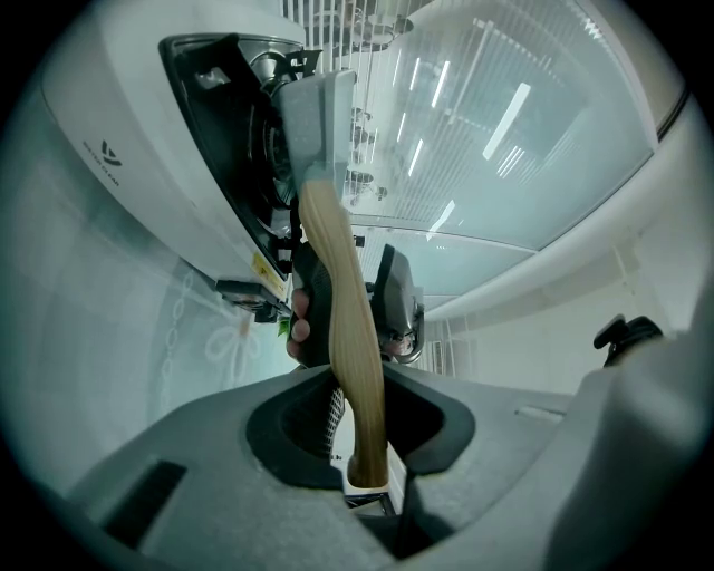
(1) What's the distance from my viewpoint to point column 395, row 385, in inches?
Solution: That's 3.0in.
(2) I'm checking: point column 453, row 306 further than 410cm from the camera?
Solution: No.
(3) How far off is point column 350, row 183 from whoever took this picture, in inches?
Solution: I'd estimate 23.0in.
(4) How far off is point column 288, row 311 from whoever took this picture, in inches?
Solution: About 8.2in from the camera.
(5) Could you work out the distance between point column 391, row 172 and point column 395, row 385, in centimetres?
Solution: 64.5cm or so.
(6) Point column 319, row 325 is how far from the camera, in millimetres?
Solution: Approximately 127mm.
